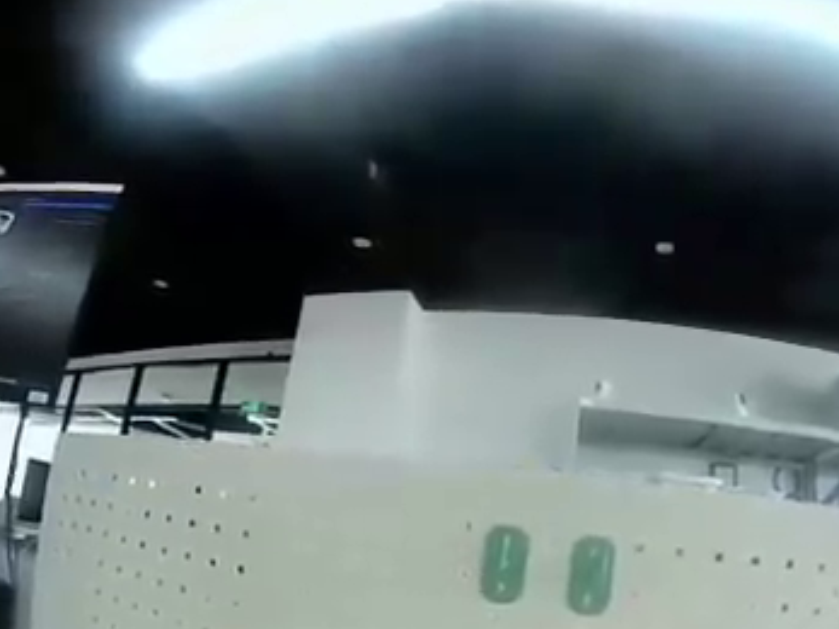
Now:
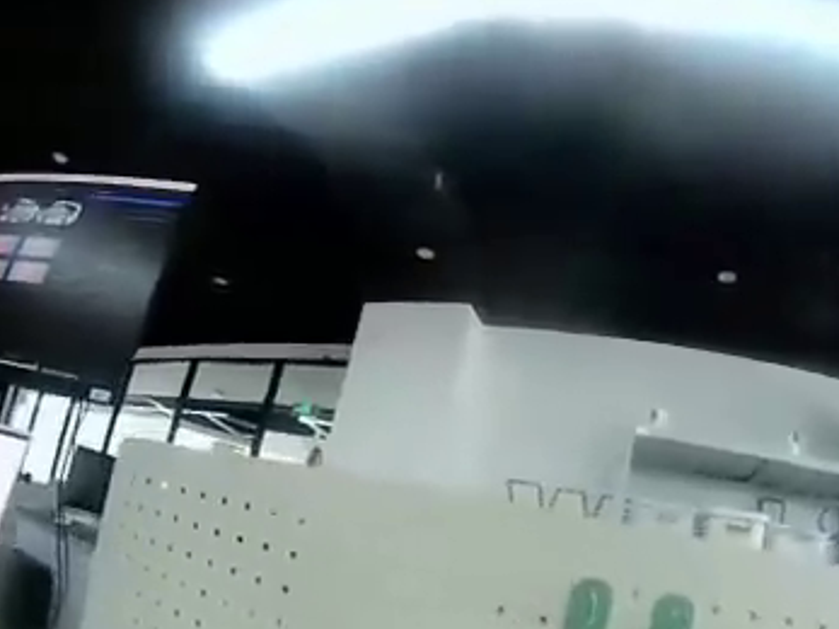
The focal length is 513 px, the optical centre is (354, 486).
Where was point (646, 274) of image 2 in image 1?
[584, 250]
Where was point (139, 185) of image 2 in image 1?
[69, 189]
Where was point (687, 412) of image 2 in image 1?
[633, 383]
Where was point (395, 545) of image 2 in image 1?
[312, 510]
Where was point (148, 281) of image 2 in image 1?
[79, 284]
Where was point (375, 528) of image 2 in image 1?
[293, 495]
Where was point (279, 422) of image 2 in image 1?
[227, 422]
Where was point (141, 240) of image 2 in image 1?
[72, 244]
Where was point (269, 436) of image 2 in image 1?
[218, 436]
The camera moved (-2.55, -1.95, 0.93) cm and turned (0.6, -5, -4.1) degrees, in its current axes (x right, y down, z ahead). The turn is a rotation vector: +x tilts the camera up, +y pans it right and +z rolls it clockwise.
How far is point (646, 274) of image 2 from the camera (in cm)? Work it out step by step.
In image 1: (584, 250)
Lens distortion: too large to triangulate
Depth: about 213.3 cm
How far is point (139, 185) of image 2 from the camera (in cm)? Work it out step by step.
In image 1: (69, 189)
Lens distortion: too large to triangulate
Depth: about 62.7 cm
